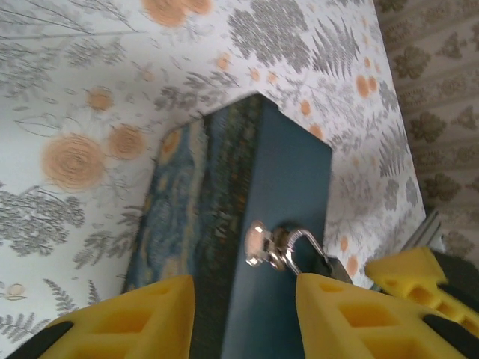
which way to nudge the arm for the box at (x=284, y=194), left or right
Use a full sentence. Relative to the gripper, the box at (x=284, y=194) is on the right.
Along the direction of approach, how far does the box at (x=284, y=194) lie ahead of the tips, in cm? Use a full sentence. In the gripper's forward direction, the gap from the tips to the box at (x=284, y=194) measures 7.8 cm.
